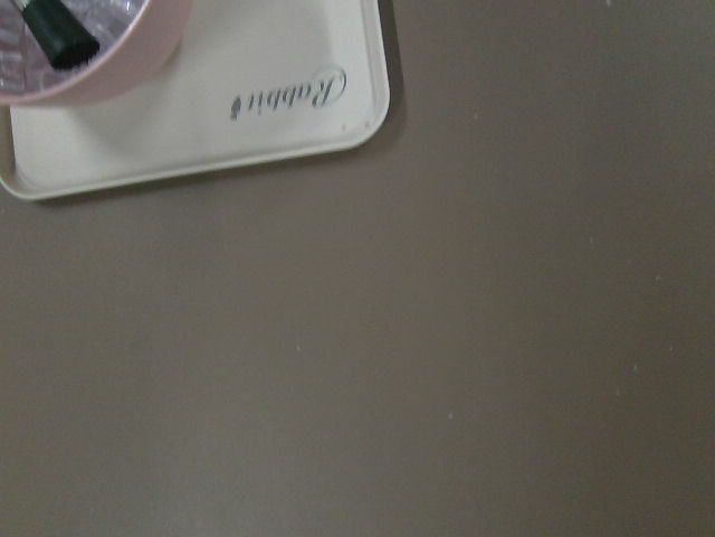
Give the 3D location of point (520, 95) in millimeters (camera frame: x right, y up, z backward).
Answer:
(107, 116, -343)

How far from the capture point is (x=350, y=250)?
1.193 feet

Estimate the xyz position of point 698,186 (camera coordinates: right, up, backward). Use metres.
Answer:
(0.214, 0.054, -0.325)

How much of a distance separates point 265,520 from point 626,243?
31.3cm

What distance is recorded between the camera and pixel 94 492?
0.40 metres

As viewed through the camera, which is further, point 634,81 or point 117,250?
point 117,250

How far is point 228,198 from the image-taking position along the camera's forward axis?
1.242 feet

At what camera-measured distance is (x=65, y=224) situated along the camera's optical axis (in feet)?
1.31

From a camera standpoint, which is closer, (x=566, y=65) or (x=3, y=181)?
(x=566, y=65)

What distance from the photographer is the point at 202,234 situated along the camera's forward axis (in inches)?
15.04

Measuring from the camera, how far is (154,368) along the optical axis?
389mm

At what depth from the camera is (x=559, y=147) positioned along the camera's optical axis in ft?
1.11

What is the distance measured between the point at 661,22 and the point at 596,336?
20.4 centimetres

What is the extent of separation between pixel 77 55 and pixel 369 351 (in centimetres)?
26.3

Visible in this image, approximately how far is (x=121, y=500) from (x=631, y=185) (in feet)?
1.40

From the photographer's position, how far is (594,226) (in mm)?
336

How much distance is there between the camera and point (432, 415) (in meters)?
0.35

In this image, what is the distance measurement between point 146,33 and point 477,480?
347 millimetres

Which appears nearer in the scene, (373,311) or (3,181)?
(373,311)

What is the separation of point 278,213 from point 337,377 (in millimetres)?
124

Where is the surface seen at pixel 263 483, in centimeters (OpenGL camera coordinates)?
(-6.9, -15.3, -37.6)
